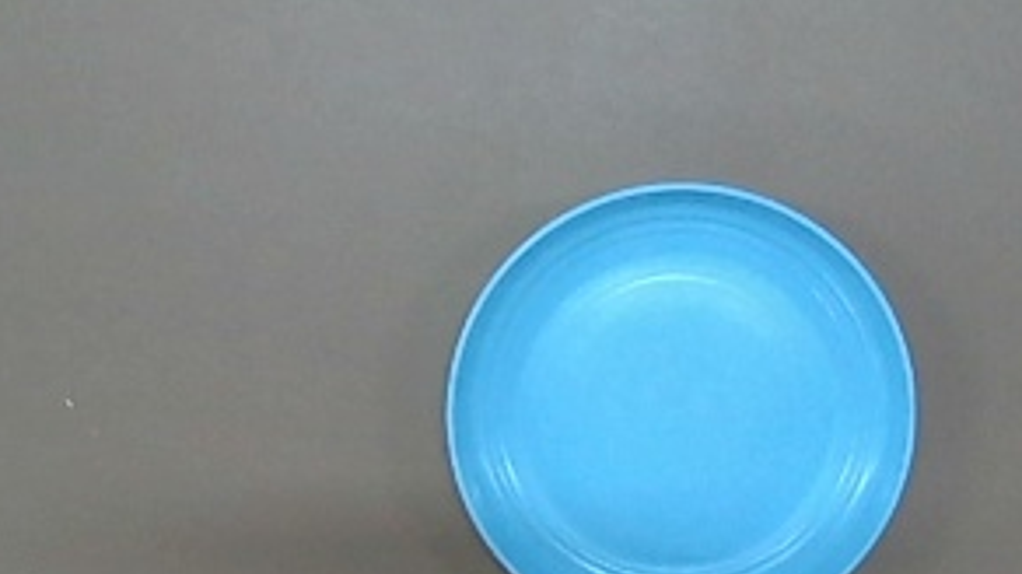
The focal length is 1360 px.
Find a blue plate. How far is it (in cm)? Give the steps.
Location: (684, 376)
Edges: (449, 414), (915, 414)
Span in the image = 915 - 449 = 466 px
Physical span: about 19.6 cm
Distance = focal length * physical span / span in the image = 1360 * 19.6 / 466 = 57.2 cm
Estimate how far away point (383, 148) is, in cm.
59.3
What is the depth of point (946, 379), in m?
0.59
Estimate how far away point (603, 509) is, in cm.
59.5
